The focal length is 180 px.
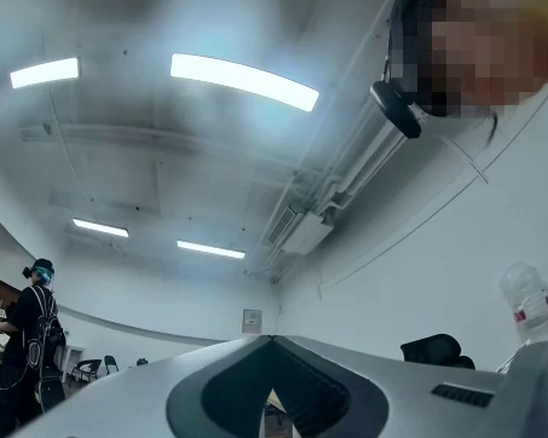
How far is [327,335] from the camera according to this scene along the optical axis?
7.994ft

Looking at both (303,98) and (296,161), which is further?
(296,161)

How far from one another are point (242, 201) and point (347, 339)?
2.735m

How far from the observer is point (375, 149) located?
5.442 ft

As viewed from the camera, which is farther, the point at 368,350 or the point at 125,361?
the point at 125,361

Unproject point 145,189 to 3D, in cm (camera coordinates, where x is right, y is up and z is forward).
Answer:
(-225.5, 58.0, 287.8)

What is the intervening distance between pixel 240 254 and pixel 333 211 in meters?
1.806

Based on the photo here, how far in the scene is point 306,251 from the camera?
325.5 cm

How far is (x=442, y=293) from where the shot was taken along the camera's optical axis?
116.5 cm

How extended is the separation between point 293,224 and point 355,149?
1449 millimetres

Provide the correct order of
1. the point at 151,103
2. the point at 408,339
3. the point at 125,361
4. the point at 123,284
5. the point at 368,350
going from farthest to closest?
the point at 123,284 → the point at 125,361 → the point at 151,103 → the point at 368,350 → the point at 408,339

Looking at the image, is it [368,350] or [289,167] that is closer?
[368,350]

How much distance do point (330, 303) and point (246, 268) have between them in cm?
239.4

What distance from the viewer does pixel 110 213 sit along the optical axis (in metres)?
3.056

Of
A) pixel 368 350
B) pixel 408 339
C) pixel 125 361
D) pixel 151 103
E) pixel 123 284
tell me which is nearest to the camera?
pixel 408 339

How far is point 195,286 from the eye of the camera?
406.4 centimetres

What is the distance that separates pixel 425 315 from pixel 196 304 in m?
4.324

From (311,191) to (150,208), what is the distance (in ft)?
9.836

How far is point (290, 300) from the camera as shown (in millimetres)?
3976

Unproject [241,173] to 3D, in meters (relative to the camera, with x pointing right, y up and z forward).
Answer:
(-0.449, 0.633, 2.505)

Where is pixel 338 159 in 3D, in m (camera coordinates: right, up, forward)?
(0.804, 0.775, 2.228)

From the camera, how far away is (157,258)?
4085mm

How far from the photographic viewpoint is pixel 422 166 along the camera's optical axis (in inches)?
65.57
